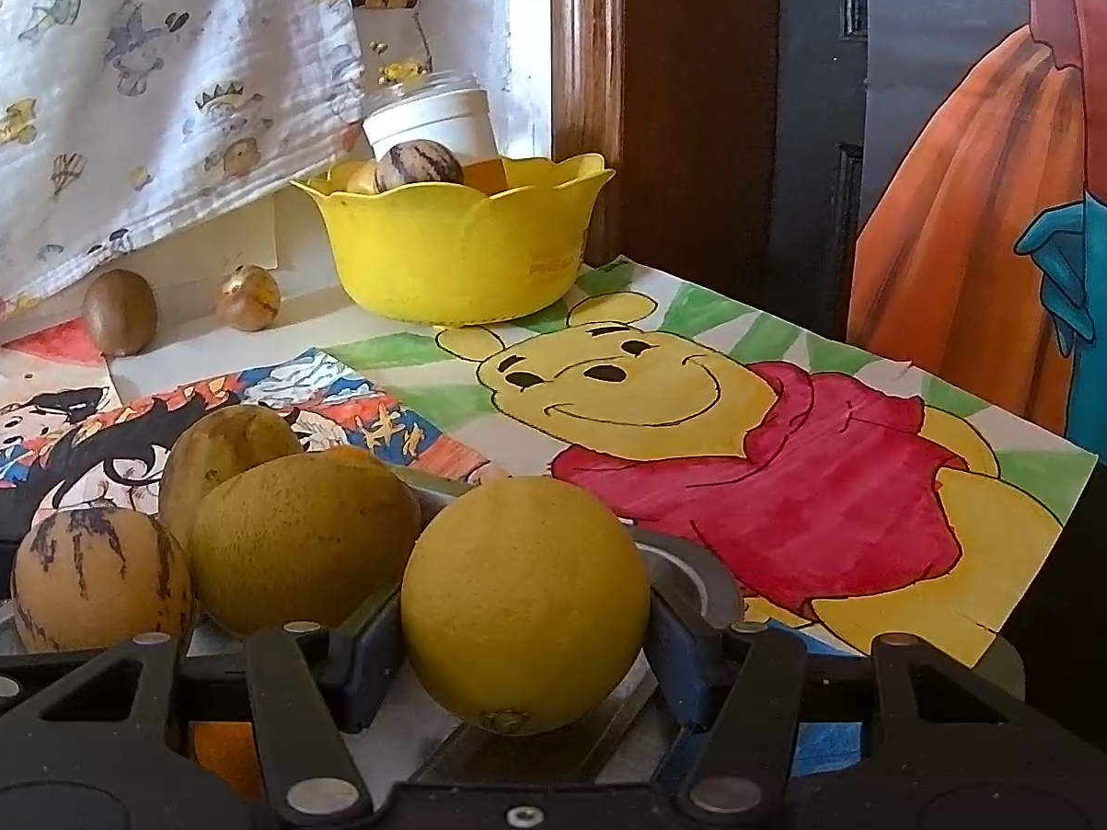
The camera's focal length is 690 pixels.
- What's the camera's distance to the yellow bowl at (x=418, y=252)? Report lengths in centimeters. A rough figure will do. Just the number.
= 38
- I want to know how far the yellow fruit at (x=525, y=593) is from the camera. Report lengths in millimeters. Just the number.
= 116
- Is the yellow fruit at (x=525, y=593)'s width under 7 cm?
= Yes.
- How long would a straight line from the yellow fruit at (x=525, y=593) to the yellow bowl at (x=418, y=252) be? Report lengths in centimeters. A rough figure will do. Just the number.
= 30
